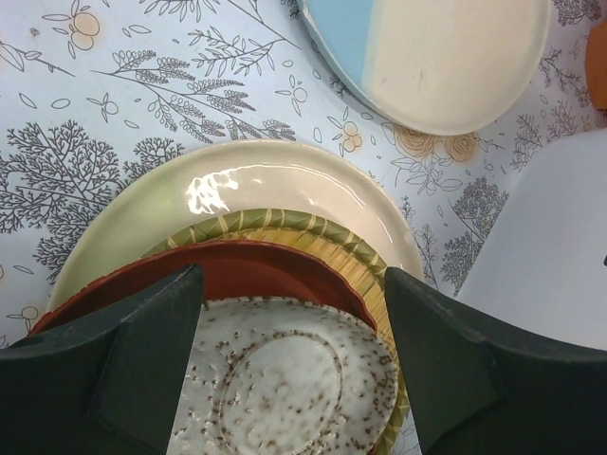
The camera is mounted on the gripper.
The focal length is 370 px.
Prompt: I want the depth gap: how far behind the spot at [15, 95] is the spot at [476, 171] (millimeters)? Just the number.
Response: 113

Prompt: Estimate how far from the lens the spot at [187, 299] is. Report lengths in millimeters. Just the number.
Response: 131

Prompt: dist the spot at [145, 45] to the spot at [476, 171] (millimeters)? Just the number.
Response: 227

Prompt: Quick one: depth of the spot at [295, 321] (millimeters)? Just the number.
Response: 170

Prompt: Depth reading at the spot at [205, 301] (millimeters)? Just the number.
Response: 150

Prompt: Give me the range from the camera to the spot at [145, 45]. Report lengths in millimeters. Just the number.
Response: 173

